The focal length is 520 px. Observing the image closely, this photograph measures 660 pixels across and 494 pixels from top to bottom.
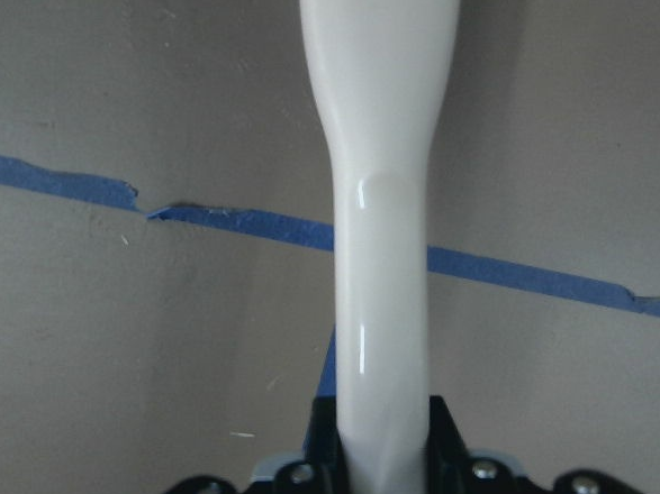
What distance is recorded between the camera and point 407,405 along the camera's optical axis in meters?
0.126

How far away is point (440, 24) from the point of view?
0.390 ft

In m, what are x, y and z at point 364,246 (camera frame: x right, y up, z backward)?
(0.008, 0.000, -0.122)

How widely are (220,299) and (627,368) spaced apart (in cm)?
16.9

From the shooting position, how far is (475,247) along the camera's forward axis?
194 millimetres

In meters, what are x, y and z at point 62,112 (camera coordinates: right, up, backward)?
(-0.089, 0.045, -0.174)

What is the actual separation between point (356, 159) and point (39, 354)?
0.155 metres

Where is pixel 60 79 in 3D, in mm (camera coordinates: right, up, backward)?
(-88, 55, -170)

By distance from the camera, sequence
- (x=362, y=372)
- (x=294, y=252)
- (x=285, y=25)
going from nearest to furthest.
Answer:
(x=362, y=372) < (x=285, y=25) < (x=294, y=252)

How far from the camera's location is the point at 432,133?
125 millimetres

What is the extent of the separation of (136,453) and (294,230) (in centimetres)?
11.6

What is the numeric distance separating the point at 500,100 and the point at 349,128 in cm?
8.2

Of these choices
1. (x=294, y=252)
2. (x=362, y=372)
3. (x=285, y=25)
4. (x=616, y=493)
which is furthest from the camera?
(x=294, y=252)

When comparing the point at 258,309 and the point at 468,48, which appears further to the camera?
the point at 258,309

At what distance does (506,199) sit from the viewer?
188 mm

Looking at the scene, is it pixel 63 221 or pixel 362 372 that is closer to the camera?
pixel 362 372

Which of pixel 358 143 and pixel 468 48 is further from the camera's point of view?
pixel 468 48

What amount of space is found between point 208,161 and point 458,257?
98 millimetres

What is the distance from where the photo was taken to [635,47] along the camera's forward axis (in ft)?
0.565

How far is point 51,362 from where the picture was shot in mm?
203

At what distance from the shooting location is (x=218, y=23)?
0.166 meters

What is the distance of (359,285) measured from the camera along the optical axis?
123 millimetres

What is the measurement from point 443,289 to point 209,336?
0.092 meters
